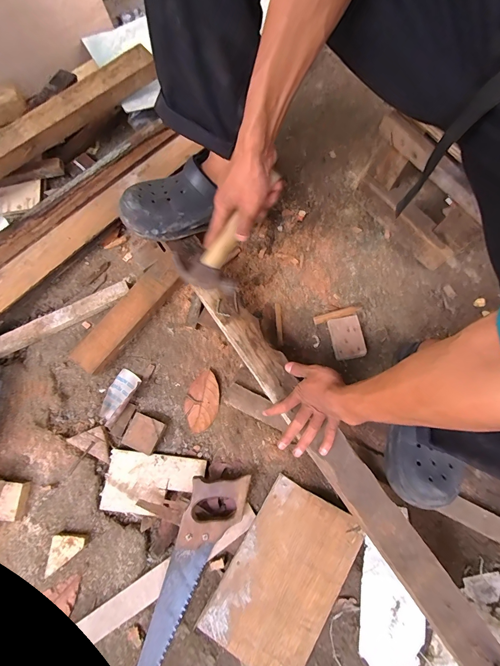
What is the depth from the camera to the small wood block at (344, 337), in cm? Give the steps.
Edge pixels: (341, 317), (351, 359)
Actual size parallel to the image plane ≈ 8.5 cm
Size in the image = √((351 − 341)² + (359 − 317)²) = 43 px
Focal length ≈ 320 px
Distance = focal length × actual size ÷ size in the image = 320 × 8.5 ÷ 43 = 63.3 cm
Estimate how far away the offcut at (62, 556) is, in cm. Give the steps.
Edge pixels: (44, 574), (85, 537)
Actual size parallel to the image plane ≈ 9.4 cm
Size in the image = √((85 − 44)² + (574 − 537)²) = 55 px
Distance = focal length × actual size ÷ size in the image = 320 × 9.4 ÷ 55 = 54.7 cm
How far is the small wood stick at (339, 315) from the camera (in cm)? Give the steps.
Edge pixels: (313, 321), (360, 307)
Actual size parallel to the image plane ≈ 9.8 cm
Size in the image = √((360 − 313)² + (321 − 307)²) = 49 px
Distance = focal length × actual size ÷ size in the image = 320 × 9.8 ÷ 49 = 64.0 cm
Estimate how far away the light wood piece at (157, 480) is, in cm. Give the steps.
Edge pixels: (108, 465), (204, 476)
Actual size parallel to the image plane ≈ 17.2 cm
Size in the image = √((204 − 108)² + (476 − 465)²) = 97 px
Distance = focal length × actual size ÷ size in the image = 320 × 17.2 ÷ 97 = 56.7 cm
